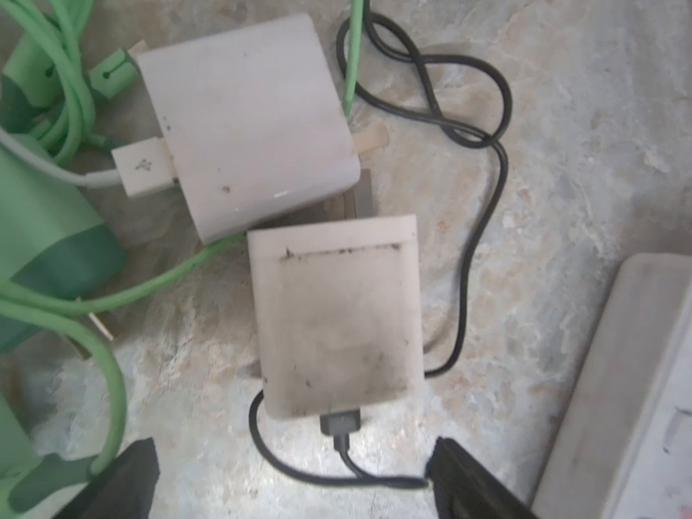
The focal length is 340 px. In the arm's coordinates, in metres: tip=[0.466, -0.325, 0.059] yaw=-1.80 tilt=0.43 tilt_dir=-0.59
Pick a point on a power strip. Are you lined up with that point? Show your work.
Power strip: at (679, 437)
Spot straight below the gripper: (281, 387)
Gap right in the image ≈ 0.148 m
Gap up in the image ≈ -0.017 m
Image right, in the arm's axes = (cos(yaw), sin(yaw)) = (cos(-1.80), sin(-1.80)) = (-0.227, -0.974)
Image up, in the arm's axes = (-sin(yaw), cos(yaw)) = (0.974, -0.227)
Move = gap right × image right + gap up × image up = 0.148 × (-0.227, -0.974) + (-0.017) × (0.974, -0.227) = (-0.050, -0.140) m
New position = tip + move = (0.466, -0.325) + (-0.050, -0.140) = (0.416, -0.465) m
Length of the move = √((-0.050)² + (-0.140)²) = 0.149 m
Lined up (within 0.02 m)? 0.149 ≥ 0.02, so no
